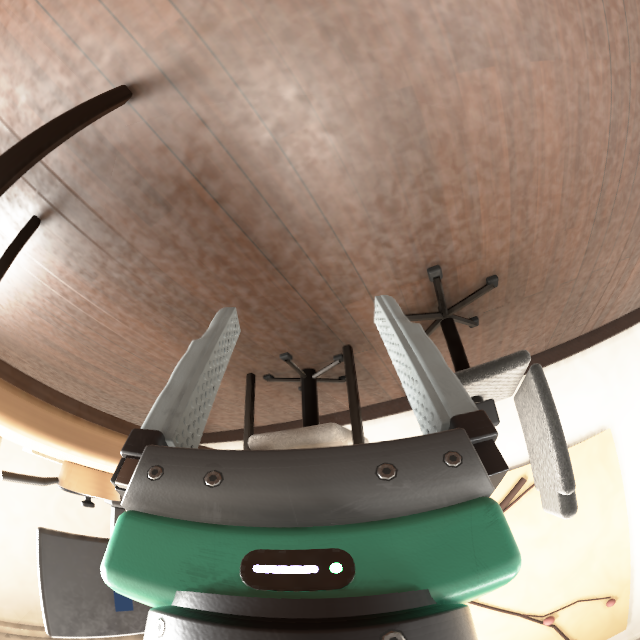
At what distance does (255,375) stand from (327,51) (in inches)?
66.67

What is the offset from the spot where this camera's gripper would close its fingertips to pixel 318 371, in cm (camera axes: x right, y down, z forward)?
(-0.1, 31.3, 154.1)

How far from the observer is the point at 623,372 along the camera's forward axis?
144.1cm

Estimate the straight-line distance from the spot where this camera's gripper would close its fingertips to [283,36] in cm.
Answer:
69.6

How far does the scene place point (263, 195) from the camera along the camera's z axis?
797mm

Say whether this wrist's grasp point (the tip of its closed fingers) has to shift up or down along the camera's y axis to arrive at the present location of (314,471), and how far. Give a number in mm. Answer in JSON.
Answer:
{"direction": "down", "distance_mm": 35}

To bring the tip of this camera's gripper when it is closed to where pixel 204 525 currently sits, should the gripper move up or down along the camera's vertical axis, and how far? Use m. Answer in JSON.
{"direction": "down", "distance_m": 0.043}

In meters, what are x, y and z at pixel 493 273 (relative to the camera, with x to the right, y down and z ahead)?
(0.788, -0.211, 1.129)

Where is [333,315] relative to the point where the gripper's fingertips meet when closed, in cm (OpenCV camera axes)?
(7.0, -1.7, 115.2)

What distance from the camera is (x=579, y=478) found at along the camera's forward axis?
127.7 cm

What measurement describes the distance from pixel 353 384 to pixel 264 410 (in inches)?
51.01

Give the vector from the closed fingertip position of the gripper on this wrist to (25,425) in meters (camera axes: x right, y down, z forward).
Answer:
(-0.303, 0.115, 0.005)

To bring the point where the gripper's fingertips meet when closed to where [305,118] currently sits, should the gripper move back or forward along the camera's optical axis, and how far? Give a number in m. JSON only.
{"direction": "forward", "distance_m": 0.443}

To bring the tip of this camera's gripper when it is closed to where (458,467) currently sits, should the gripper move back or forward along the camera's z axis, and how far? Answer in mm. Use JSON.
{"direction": "back", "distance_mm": 117}

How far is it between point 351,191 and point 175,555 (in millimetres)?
892

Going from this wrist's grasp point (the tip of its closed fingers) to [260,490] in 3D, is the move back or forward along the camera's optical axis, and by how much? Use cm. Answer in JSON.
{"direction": "back", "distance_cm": 11.8}

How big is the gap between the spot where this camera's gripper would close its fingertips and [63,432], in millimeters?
314

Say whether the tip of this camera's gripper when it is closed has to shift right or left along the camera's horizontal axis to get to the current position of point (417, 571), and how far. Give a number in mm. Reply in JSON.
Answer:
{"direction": "right", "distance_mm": 24}

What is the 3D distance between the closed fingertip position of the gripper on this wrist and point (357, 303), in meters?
1.106

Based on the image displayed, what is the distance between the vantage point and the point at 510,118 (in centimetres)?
56.6
